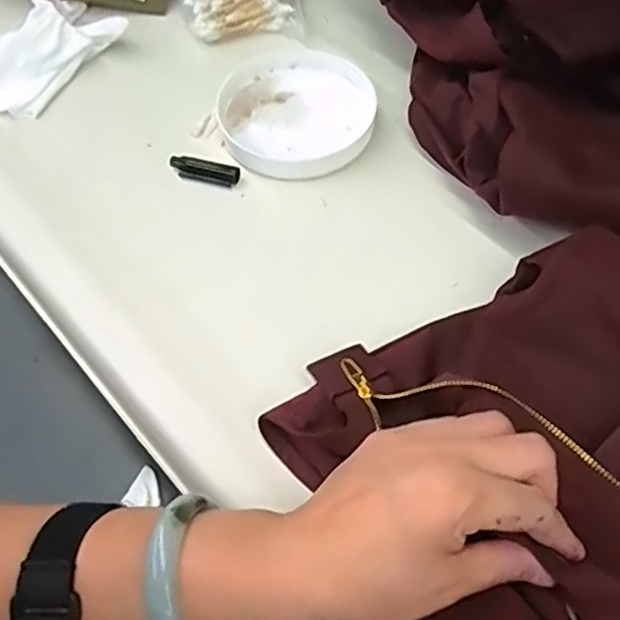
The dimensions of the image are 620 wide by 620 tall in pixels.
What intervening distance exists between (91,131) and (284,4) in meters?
0.187

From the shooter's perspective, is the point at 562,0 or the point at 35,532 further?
the point at 562,0

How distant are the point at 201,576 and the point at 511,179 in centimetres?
26.7

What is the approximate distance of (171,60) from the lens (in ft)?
1.749

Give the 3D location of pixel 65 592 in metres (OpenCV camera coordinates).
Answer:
(-0.097, 0.113, 0.261)

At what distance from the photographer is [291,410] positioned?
1.101ft

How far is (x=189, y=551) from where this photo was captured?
0.266 meters

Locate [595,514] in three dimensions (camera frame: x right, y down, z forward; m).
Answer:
(0.127, 0.092, 0.287)

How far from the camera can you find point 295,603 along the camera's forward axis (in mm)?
249

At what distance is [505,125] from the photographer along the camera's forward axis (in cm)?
39.6

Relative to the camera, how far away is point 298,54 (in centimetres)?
51.5

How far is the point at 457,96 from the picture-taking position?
0.442m

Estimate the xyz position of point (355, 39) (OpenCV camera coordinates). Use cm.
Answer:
(3.7, -22.1, 54.1)

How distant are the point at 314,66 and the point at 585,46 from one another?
210mm

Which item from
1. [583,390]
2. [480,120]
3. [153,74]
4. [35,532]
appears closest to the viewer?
[35,532]

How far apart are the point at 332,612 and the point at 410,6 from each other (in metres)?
0.412

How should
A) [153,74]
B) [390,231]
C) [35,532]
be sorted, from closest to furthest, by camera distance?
[35,532], [390,231], [153,74]

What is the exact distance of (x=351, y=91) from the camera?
19.46 inches

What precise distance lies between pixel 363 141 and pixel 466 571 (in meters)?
0.303

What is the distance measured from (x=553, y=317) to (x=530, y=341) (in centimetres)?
1.7

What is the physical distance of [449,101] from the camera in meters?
0.450

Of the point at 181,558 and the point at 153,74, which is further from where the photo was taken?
the point at 153,74

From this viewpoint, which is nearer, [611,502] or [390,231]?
[611,502]
